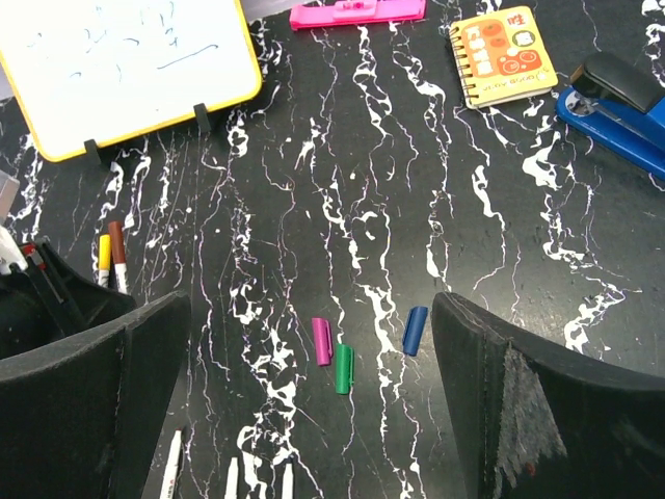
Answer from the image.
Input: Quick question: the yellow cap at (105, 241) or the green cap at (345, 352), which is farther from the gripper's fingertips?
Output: yellow cap
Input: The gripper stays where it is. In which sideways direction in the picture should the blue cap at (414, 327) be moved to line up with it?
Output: left
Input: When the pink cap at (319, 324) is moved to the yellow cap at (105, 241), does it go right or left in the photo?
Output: left
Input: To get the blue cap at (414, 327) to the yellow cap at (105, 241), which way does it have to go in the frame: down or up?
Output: up
